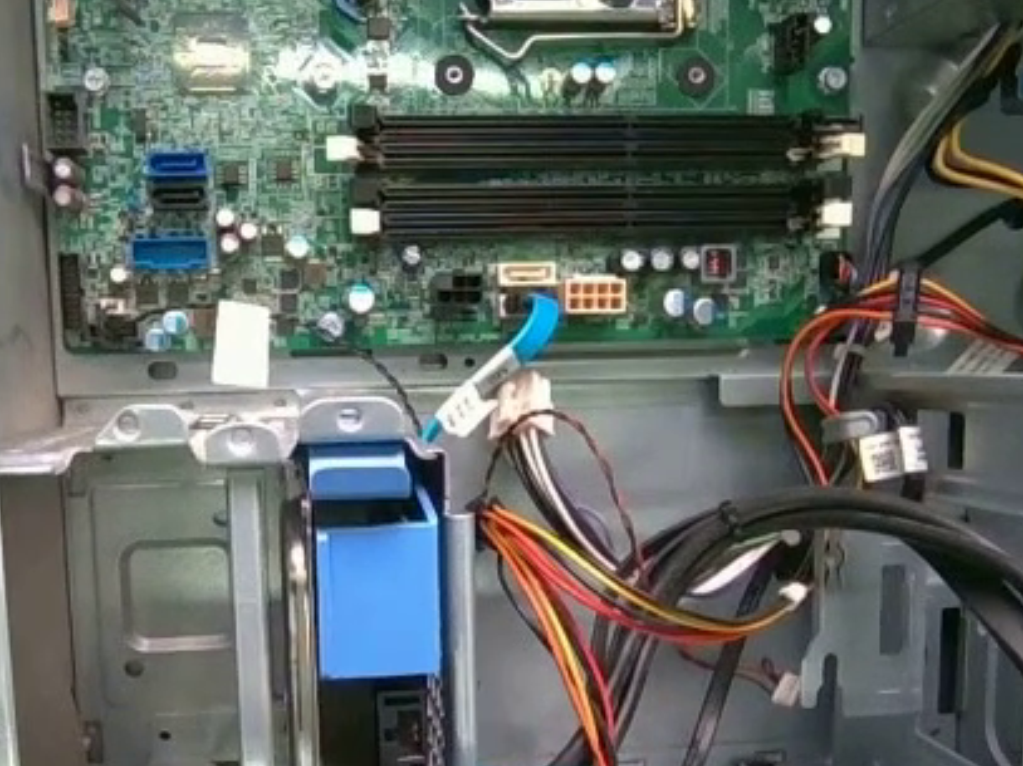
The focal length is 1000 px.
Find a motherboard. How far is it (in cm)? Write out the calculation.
Position in the image: (373, 104)
Edge pixels: (43, 109), (850, 109)
Size in pixels = 850 − 43 = 807 px
Actual size ≈ 24.8 cm
Distance = focal length × actual size ÷ size in pixels = 1000 × 24.8 ÷ 807 = 30.7 cm
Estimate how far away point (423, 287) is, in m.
0.305
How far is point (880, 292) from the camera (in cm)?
29.2
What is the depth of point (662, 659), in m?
0.343
